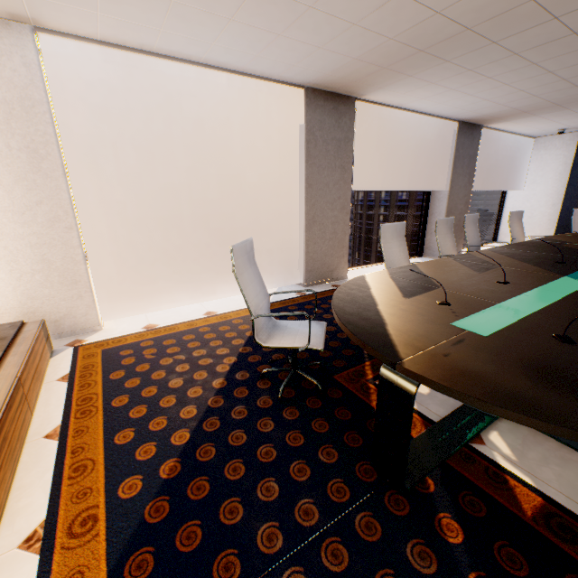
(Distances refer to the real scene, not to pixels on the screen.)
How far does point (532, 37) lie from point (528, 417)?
3.91m

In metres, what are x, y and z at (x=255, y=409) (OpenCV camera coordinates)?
(-0.25, 0.89, 2.13)

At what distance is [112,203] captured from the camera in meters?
50.3

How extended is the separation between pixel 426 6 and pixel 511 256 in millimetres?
2829

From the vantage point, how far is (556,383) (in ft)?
3.88

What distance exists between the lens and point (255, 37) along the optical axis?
2850mm

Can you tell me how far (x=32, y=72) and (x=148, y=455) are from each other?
3.50 m

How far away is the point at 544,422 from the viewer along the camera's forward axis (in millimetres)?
984

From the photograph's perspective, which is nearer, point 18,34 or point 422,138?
point 18,34

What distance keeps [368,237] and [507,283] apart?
79478 mm

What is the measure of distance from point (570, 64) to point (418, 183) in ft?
241

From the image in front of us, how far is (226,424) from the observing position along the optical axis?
6.53ft

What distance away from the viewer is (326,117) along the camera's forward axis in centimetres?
443

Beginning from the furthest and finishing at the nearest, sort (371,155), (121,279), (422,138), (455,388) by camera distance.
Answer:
(371,155) > (422,138) > (121,279) > (455,388)

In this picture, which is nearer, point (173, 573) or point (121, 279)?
point (173, 573)

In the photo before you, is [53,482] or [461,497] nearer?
[461,497]

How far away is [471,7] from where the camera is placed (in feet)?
8.03

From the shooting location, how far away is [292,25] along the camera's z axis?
267 cm

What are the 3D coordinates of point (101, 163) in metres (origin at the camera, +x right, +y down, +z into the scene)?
(-31.21, -20.98, 48.12)

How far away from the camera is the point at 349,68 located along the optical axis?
3562 millimetres

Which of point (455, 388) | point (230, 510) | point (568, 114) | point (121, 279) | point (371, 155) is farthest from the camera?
point (371, 155)

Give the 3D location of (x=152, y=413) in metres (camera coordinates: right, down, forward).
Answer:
(-1.00, 0.91, 2.11)

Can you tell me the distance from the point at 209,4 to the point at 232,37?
52 cm
